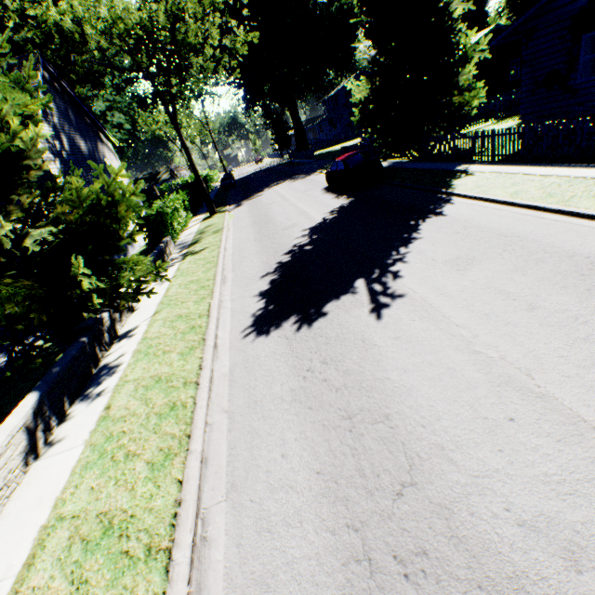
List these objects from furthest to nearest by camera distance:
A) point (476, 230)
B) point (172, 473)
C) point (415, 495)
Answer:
point (476, 230) > point (172, 473) > point (415, 495)

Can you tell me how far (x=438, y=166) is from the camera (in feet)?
48.6

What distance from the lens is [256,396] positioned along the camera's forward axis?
16.1ft

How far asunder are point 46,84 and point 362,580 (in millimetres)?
24819

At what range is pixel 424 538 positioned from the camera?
8.81ft

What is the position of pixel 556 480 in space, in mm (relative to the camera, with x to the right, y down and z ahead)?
(2405, 1697, 2764)

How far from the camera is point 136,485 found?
3957mm

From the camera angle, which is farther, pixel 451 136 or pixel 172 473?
pixel 451 136

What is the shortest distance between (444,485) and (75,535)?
170 inches

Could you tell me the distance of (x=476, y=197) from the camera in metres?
9.61

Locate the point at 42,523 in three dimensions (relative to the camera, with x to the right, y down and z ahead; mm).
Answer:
(-3337, 2961, 3891)

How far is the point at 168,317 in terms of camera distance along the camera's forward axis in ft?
28.0

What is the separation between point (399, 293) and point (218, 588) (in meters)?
5.31

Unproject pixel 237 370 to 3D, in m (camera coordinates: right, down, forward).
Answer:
(-1.14, 1.38, 5.64)

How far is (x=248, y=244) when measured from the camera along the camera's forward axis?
518 inches

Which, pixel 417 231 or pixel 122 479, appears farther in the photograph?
pixel 417 231

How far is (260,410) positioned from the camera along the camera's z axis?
15.1ft

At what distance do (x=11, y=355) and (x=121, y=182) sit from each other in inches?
168

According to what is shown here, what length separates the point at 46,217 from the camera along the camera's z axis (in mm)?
8711

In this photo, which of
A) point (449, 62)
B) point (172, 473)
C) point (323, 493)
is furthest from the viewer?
point (449, 62)

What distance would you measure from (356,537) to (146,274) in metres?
8.54

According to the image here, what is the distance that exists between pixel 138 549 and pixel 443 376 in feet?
13.7

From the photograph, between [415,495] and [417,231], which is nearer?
[415,495]
